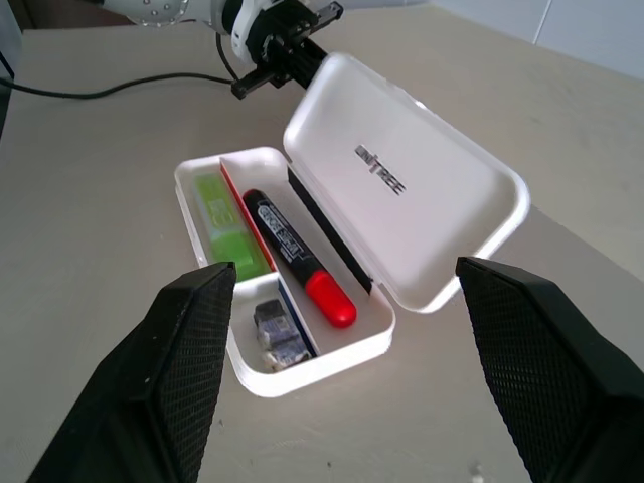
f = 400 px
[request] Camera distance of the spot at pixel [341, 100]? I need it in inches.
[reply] around 11.4 in
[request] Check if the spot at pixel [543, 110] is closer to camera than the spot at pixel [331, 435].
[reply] nope
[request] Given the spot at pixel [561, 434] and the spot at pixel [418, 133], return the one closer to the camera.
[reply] the spot at pixel [561, 434]
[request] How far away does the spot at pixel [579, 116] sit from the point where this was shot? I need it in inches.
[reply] around 16.6 in
